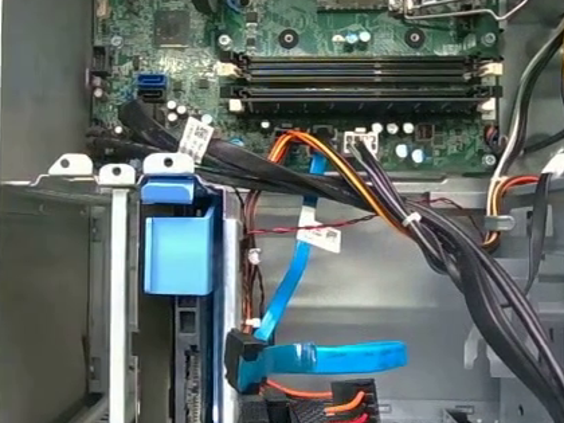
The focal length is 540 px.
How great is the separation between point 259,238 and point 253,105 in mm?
84

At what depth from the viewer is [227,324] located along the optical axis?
0.615ft

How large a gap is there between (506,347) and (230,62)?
0.202 m

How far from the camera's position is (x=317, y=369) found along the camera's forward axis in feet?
0.487

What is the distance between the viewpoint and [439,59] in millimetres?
317

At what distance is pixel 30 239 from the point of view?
9.66 inches

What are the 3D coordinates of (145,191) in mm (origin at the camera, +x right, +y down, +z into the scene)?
(-45, -7, 175)

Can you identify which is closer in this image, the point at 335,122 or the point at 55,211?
the point at 55,211

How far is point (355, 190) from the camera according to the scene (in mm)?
269

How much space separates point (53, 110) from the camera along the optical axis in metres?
0.257

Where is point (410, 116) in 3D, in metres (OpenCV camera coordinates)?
(0.074, -0.056, 0.318)

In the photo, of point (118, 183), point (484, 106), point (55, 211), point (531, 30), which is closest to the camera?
point (118, 183)

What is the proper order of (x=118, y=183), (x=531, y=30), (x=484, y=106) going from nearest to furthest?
1. (x=118, y=183)
2. (x=484, y=106)
3. (x=531, y=30)

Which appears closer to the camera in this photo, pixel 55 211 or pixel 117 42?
pixel 55 211

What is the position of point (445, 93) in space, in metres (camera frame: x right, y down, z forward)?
(0.093, -0.068, 0.314)

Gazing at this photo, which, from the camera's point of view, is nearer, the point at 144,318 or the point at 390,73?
the point at 144,318

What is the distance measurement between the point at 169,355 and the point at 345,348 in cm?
6.4

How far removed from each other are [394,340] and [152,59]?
0.228m

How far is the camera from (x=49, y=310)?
0.264 m

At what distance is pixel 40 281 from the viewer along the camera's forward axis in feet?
0.842

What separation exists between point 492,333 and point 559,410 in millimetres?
35

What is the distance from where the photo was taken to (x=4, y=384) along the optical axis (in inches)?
8.27

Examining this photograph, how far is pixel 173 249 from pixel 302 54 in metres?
0.187
